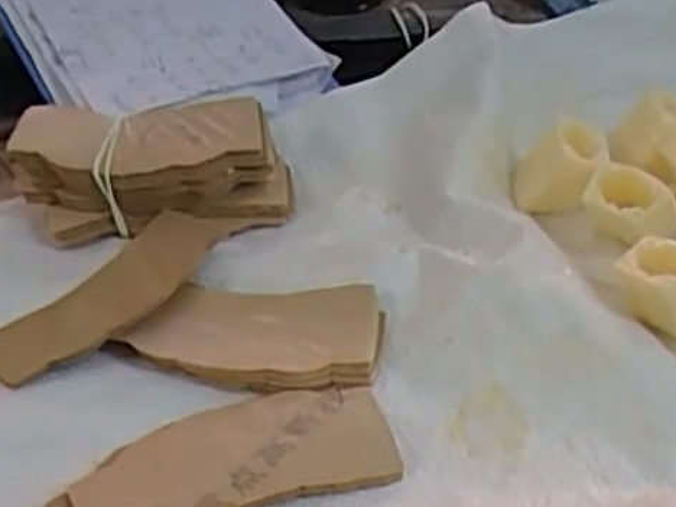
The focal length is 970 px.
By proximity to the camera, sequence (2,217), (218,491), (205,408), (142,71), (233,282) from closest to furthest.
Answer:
(218,491) < (205,408) < (233,282) < (2,217) < (142,71)

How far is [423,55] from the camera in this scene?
53.5 cm

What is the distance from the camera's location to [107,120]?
0.45 m

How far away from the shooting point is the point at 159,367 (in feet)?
1.27

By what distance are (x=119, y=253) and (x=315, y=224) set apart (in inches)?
3.68

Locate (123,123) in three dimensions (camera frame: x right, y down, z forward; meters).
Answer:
(-0.100, -0.061, 0.459)

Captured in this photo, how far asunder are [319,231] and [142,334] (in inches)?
4.24

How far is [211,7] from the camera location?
56.8 cm

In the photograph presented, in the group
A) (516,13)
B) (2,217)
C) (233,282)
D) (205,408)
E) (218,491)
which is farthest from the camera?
(516,13)

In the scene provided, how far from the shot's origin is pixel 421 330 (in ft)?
1.30

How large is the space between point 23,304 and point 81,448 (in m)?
0.09

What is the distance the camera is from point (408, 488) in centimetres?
34.3

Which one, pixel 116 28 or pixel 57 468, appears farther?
pixel 116 28

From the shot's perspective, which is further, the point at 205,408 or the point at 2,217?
the point at 2,217

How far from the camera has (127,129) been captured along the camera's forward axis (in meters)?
0.46

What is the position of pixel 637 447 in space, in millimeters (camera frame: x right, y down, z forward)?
(107, 69, 340)

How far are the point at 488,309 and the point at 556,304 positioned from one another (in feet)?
0.09

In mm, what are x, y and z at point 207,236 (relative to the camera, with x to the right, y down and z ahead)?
(-59, -8, 436)

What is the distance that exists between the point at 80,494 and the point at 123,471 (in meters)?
0.02

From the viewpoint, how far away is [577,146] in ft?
1.48

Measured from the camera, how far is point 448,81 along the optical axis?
0.51 m

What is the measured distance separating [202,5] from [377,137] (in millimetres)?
148

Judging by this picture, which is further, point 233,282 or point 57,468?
point 233,282
